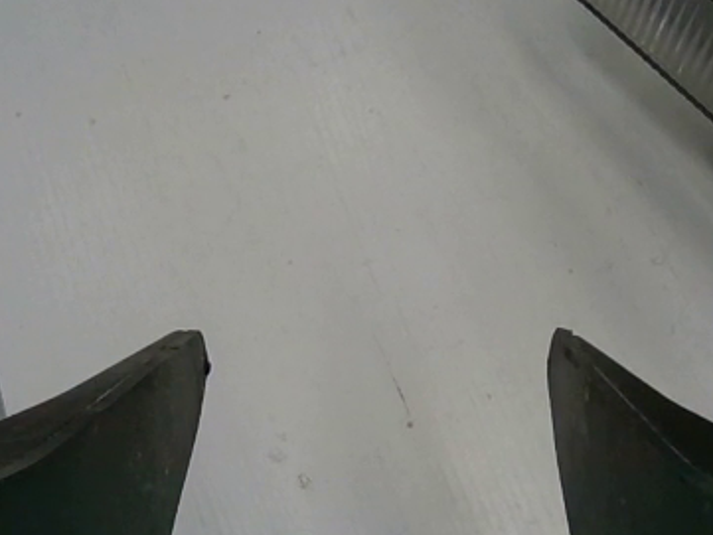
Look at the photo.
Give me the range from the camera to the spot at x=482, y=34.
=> Roughly 0.392m
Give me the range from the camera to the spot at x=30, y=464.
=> Roughly 0.087m
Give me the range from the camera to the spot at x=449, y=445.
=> Roughly 0.313m
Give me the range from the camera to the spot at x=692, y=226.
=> Roughly 0.343m
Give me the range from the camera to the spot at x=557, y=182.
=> Roughly 0.356m
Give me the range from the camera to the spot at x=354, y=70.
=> Roughly 0.388m
